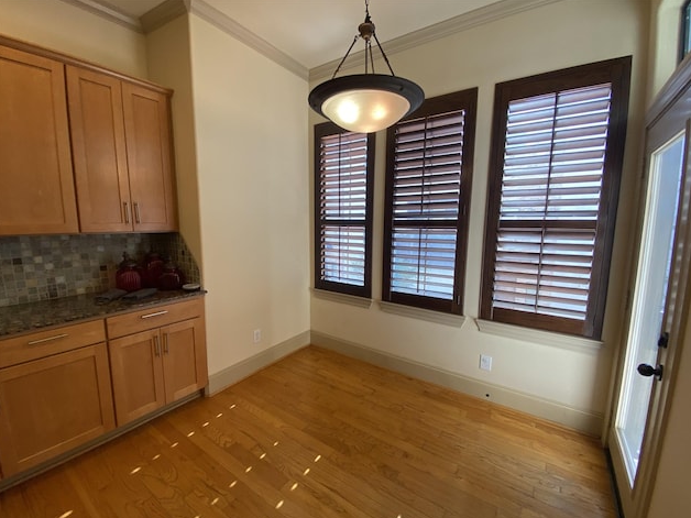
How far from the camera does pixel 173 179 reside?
7.87 ft

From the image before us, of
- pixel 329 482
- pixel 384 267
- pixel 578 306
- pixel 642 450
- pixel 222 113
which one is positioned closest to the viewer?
pixel 642 450

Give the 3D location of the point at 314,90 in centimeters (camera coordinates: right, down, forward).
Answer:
(-14, -73, 126)

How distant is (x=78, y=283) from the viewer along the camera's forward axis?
7.23ft

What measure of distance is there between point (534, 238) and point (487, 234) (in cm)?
31

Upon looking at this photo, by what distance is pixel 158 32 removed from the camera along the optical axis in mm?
2324

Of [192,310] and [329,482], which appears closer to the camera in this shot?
[329,482]

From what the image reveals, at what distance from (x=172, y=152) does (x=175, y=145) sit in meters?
0.06

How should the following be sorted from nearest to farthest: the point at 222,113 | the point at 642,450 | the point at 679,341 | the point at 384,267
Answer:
1. the point at 679,341
2. the point at 642,450
3. the point at 222,113
4. the point at 384,267

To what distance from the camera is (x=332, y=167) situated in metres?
3.12

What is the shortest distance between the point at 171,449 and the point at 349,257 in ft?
6.90

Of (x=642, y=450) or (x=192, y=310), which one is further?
(x=192, y=310)

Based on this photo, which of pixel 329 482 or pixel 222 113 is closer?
pixel 329 482

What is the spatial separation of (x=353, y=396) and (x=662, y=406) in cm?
190

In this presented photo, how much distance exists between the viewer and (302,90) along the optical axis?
3130mm

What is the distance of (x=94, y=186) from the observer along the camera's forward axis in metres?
1.97

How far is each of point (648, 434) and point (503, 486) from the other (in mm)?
790

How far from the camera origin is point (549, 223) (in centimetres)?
201

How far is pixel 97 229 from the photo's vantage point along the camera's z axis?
200cm

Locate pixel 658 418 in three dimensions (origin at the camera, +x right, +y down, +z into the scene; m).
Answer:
(1.26, 0.64, 1.16)

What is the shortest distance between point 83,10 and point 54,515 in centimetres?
318

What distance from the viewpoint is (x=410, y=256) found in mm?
2680

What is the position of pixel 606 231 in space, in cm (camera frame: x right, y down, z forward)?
(168, -18, 187)
